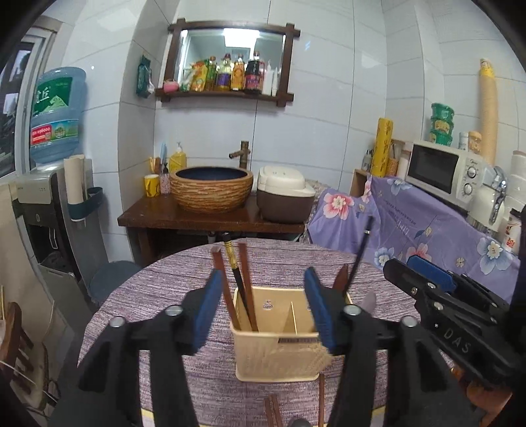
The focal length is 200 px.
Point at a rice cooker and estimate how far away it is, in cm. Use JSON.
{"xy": [284, 194], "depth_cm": 71.5}
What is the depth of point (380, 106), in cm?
106.5
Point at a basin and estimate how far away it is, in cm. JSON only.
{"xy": [215, 189], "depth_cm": 73.9}
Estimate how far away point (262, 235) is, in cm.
82.9
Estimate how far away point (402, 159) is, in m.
0.91
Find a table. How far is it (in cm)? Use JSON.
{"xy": [164, 289], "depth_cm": 39.6}
